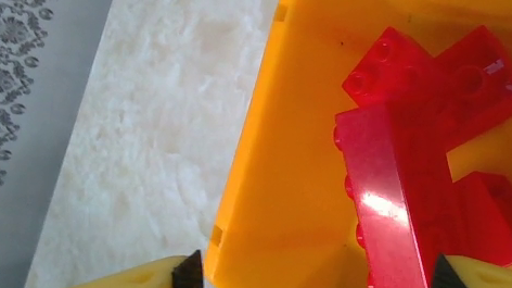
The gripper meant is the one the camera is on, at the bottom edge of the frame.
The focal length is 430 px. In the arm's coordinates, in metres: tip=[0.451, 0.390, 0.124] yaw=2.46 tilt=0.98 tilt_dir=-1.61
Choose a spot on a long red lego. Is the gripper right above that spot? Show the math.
Long red lego: pixel (395, 221)
Going straight down, the gripper lands at: (413, 265)
Offset right in the image ≈ -0.004 m
Offset up in the image ≈ 0.012 m
Image right, in the arm's axes = (cos(yaw), sin(yaw)) = (cos(2.46), sin(2.46)) = (-0.777, 0.630)
Image up, in the arm's axes = (-sin(yaw), cos(yaw)) = (-0.630, -0.777)
Move = offset right × image right + offset up × image up = -0.004 × (-0.777, 0.630) + 0.012 × (-0.630, -0.777) = (-0.004, -0.012) m
New position = tip + move = (0.451, 0.390) + (-0.004, -0.012) = (0.447, 0.378) m
Length of the move = √((-0.004)² + (-0.012)²) = 0.013 m
Lined up (within 0.02 m)? 0.013 < 0.02, so yes
